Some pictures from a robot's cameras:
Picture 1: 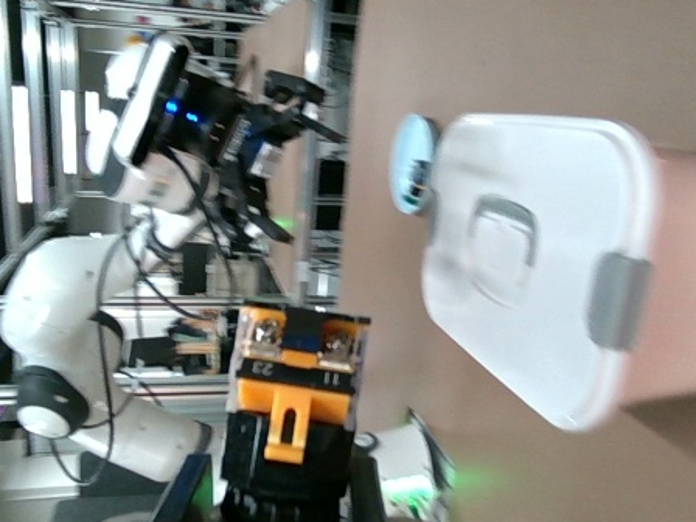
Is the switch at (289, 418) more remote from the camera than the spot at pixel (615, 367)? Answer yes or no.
No.
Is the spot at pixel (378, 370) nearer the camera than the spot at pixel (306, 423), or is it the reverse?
Closer: the spot at pixel (306, 423)
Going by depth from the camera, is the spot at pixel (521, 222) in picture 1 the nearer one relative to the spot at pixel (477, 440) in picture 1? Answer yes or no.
Yes.
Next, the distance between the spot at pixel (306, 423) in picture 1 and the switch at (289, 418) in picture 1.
Estimated: 4 mm.
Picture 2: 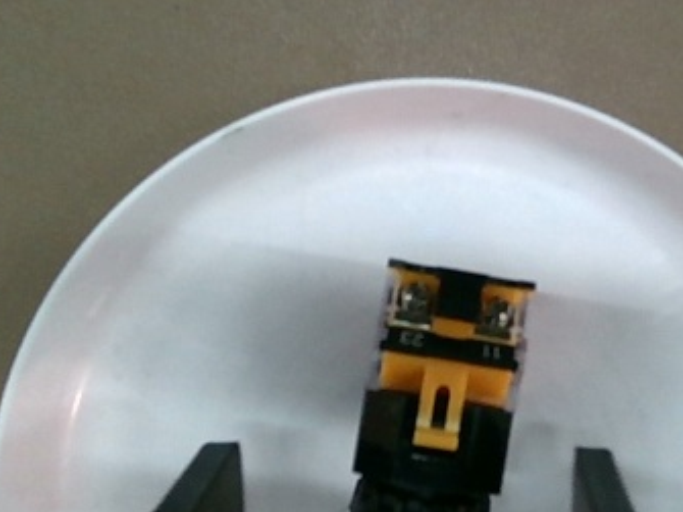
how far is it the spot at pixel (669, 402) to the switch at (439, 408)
Looks like 59 mm.
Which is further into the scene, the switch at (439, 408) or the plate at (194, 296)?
The plate, by depth.
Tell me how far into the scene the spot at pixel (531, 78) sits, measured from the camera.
Maybe 178 mm.
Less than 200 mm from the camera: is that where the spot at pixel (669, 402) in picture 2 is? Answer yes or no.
Yes.
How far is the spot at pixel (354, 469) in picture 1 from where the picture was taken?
Roughly 144 mm.
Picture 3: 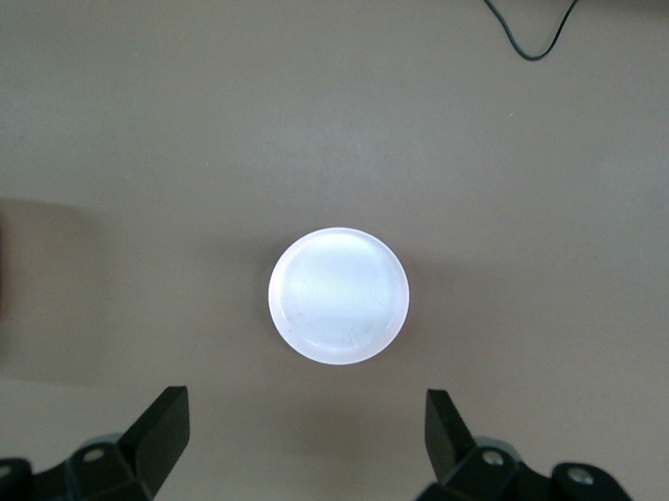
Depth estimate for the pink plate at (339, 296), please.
Estimated at 547 mm.
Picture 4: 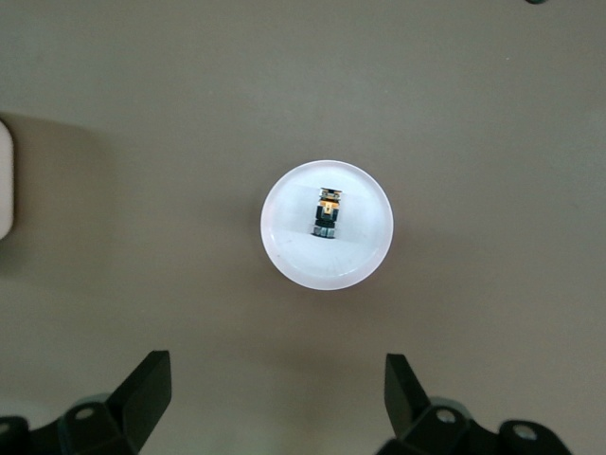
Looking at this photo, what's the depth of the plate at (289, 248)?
About 538 mm.
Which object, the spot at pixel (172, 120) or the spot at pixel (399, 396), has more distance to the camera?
The spot at pixel (172, 120) is further.
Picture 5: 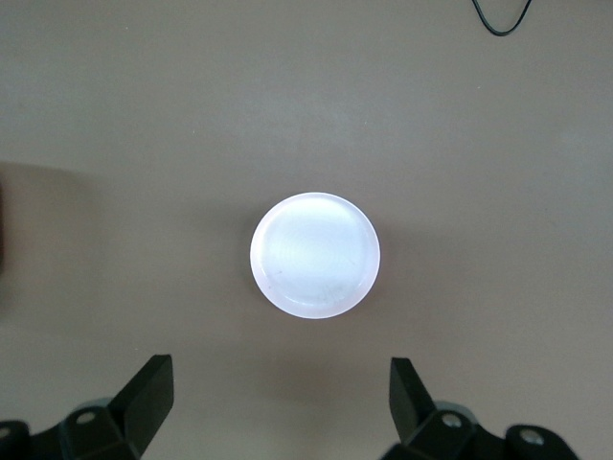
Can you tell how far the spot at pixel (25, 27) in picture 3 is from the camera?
The spot at pixel (25, 27) in picture 3 sits about 519 mm away.
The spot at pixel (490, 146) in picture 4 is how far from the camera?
It's roughly 499 mm from the lens.
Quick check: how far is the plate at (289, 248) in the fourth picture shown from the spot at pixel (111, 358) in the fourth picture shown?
My estimate is 353 mm.
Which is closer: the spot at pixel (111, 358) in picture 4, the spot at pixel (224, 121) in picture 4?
That would be the spot at pixel (224, 121) in picture 4.
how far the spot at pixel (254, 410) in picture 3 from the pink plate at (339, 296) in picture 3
Estimated: 209 mm.
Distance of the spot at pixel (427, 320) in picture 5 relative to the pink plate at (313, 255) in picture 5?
Close to 201 mm.
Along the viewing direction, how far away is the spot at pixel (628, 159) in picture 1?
416 mm.
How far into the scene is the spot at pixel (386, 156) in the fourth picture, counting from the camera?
It's about 511 mm away.
